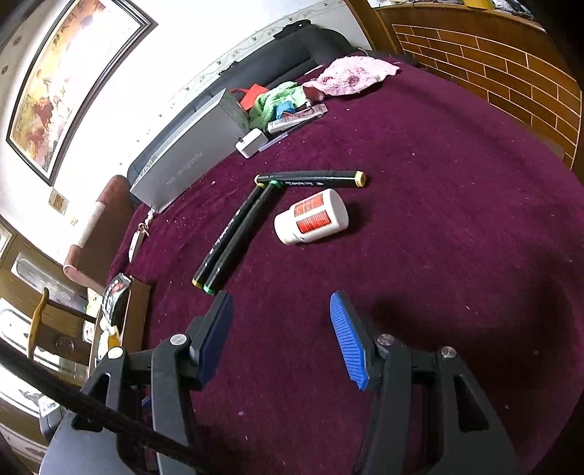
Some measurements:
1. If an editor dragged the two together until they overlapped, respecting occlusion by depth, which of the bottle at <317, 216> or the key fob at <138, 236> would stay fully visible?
the bottle
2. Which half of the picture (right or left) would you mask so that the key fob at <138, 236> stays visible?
right
